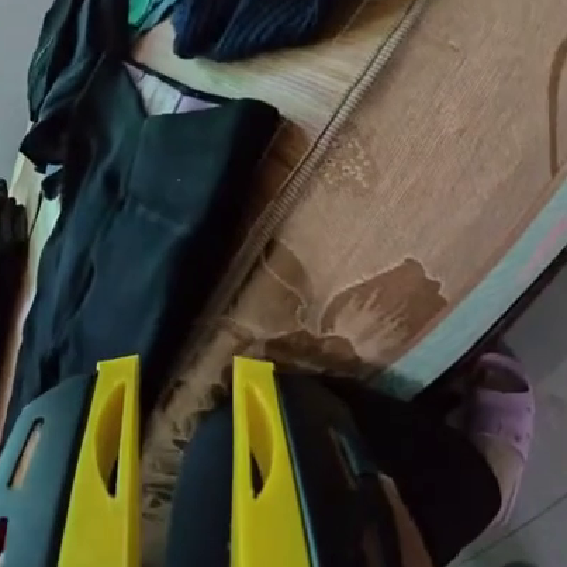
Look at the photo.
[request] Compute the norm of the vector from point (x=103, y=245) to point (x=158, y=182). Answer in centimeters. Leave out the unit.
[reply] 14
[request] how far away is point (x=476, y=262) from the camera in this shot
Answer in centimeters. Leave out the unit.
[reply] 29
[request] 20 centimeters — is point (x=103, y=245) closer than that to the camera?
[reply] No.
